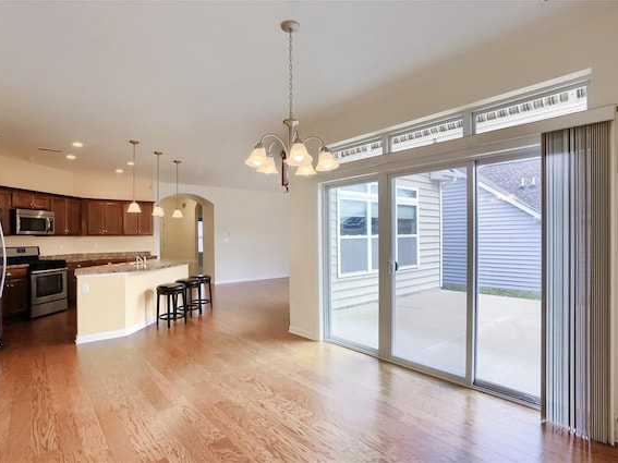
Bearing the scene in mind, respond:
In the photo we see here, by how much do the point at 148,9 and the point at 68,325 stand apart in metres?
5.13

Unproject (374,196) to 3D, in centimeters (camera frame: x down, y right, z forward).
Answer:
(-42, 79, 418)

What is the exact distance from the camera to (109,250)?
26.5 feet

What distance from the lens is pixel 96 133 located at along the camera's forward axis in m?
4.76

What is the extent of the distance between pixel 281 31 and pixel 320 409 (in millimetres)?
2871

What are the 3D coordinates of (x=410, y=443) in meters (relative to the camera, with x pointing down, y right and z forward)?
(1.42, 0.68, 2.33)

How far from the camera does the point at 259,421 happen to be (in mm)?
2621

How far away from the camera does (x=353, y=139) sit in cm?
413

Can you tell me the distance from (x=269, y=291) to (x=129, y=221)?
3.66 m

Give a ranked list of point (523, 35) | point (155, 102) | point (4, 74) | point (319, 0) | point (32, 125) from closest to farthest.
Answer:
point (319, 0) → point (523, 35) → point (4, 74) → point (155, 102) → point (32, 125)

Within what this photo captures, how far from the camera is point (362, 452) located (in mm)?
2235

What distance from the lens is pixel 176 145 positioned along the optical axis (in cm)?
548

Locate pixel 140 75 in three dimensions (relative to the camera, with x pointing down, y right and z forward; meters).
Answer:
(-1.39, -1.50, 3.09)

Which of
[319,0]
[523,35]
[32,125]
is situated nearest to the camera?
[319,0]

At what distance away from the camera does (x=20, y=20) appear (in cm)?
228

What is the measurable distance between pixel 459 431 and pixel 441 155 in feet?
7.44

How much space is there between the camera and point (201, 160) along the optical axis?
21.5ft

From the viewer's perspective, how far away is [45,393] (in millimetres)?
3077

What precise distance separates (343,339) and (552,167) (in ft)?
9.73

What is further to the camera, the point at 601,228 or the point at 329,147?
the point at 329,147

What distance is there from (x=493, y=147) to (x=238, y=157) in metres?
4.47

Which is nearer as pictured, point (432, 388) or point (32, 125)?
point (432, 388)
